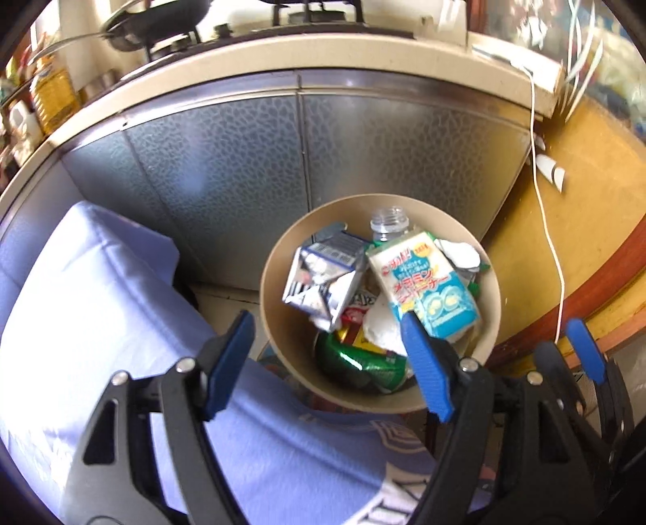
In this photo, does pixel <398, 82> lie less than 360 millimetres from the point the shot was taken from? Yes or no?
yes
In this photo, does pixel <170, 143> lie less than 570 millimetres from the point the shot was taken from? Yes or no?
yes
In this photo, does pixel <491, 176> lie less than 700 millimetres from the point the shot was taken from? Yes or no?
yes
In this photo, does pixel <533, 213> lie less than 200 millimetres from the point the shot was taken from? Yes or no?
no
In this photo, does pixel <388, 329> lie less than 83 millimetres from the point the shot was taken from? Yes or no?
no
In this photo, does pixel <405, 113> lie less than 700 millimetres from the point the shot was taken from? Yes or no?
yes
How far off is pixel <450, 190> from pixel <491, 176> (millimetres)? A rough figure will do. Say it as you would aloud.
eighty-two millimetres
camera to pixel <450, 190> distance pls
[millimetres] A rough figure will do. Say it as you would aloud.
three hundred eighty-four millimetres
